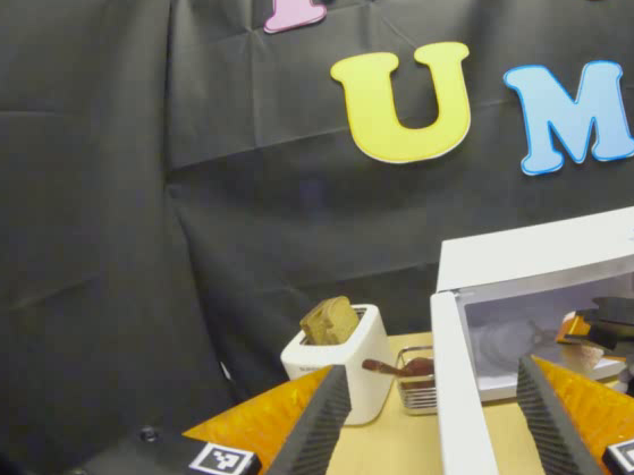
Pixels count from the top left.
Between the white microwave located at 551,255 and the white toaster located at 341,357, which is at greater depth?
The white toaster.
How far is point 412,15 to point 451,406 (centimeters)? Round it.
102 cm.
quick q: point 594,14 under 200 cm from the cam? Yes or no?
Yes.
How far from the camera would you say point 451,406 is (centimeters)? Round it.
23 cm.
